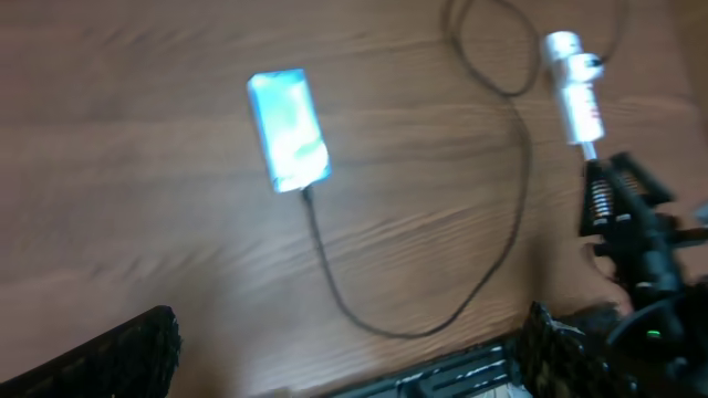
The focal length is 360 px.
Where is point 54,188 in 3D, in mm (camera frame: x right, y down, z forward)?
(-332, -13, 393)

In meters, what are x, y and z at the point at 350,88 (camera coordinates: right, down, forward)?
(-0.007, -0.162, 0.527)

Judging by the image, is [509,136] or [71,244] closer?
[71,244]

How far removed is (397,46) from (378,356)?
1.510 feet

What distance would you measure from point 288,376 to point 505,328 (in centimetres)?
33.3

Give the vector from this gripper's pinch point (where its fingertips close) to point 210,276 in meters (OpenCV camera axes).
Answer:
(-0.172, 0.059, 0.335)

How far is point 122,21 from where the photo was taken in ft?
1.443

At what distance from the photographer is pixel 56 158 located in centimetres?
39.8

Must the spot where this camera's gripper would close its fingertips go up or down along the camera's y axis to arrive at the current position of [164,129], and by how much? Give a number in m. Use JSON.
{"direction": "up", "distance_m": 0.119}

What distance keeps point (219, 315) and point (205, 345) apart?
3.6cm

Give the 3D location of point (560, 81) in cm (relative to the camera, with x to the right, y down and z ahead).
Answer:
(36.6, -21.2, 63.7)

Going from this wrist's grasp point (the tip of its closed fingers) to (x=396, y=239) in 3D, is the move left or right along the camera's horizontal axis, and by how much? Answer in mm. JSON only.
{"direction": "right", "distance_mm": 60}

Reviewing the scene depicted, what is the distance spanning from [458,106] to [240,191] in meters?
0.367

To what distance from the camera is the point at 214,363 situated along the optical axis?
16.46 inches

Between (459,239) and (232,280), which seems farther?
(459,239)

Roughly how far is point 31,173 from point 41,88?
97 mm

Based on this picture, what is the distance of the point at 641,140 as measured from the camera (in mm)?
721

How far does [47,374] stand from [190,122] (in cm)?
43.7

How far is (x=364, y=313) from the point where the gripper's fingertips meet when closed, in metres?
0.408

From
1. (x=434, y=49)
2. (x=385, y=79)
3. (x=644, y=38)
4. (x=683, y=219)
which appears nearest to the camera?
(x=385, y=79)

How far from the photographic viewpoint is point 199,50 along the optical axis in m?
0.465

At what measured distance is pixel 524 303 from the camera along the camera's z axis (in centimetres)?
57.1

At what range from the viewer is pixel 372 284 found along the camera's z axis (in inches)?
19.45

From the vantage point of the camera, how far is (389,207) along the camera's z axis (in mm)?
519

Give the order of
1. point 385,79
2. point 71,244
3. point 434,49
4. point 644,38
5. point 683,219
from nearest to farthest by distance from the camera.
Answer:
point 71,244
point 385,79
point 434,49
point 683,219
point 644,38

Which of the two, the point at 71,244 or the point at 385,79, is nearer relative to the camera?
the point at 71,244

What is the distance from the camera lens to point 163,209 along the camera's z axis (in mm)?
424
